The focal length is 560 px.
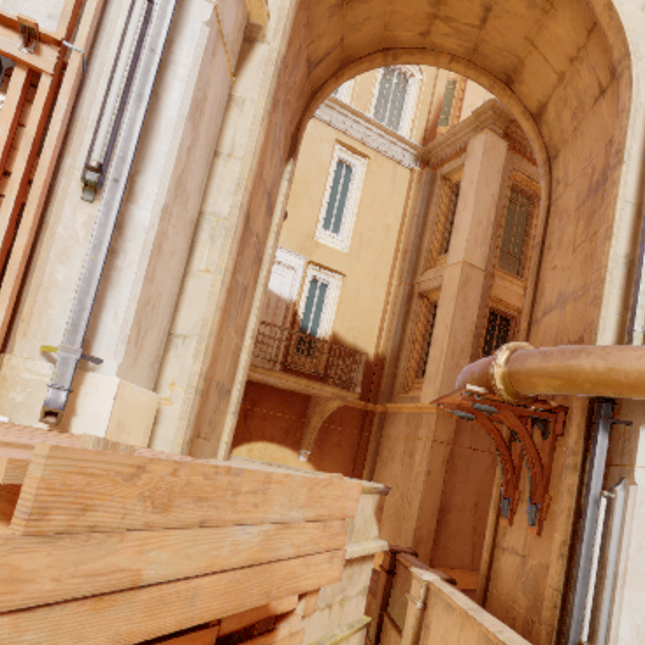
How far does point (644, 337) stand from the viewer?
5.71 m

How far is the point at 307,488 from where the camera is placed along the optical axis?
2800 mm

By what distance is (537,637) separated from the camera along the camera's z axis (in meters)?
5.51

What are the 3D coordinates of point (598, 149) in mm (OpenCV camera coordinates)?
(3686, -2267, 7338)

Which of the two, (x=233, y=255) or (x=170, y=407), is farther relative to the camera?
(x=233, y=255)

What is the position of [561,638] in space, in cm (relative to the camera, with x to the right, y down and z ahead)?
(242, 322, 504)

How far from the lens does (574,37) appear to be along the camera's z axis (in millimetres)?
7640

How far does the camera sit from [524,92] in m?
9.05

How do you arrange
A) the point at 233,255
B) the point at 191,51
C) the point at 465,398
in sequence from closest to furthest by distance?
the point at 191,51
the point at 233,255
the point at 465,398

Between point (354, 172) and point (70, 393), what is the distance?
1511 centimetres

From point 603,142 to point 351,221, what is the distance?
11.0 m

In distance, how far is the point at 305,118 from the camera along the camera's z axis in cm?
915

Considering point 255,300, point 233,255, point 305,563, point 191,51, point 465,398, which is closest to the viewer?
point 305,563

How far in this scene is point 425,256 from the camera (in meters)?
17.4

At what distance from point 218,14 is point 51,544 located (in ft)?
16.4

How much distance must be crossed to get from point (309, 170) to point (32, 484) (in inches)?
648

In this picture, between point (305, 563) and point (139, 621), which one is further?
point (305, 563)

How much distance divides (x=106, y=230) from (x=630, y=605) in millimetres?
5440

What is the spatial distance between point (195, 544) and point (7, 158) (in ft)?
12.6

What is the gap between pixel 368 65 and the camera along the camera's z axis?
9522 mm

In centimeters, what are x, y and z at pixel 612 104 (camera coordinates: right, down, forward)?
(370, -274, 706)

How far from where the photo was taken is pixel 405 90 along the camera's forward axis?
19578 mm

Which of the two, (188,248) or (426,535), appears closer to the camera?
(188,248)
